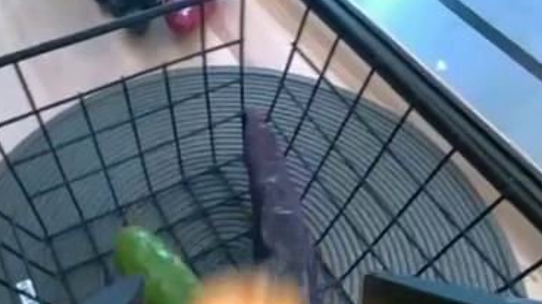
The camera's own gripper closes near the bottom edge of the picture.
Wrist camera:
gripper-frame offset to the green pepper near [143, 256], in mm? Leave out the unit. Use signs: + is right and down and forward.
[-49, 61, 143]
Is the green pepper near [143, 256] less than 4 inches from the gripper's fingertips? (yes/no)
no
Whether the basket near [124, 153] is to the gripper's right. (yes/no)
no
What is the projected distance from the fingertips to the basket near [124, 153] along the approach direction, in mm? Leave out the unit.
253
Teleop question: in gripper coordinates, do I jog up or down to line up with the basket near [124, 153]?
down
